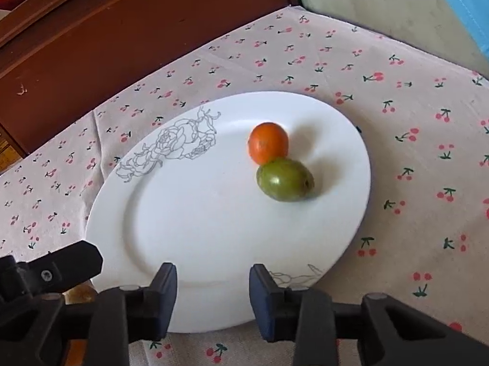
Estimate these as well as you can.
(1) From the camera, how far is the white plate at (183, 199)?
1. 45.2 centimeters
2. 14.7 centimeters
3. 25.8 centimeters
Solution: 3.
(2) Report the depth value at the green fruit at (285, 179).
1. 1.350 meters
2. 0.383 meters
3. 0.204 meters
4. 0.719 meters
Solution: 3.
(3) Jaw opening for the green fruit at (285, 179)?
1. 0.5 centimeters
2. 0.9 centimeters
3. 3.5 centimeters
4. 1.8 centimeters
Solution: 3.
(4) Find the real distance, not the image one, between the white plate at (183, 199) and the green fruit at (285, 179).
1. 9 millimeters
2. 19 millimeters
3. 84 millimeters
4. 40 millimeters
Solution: 3.
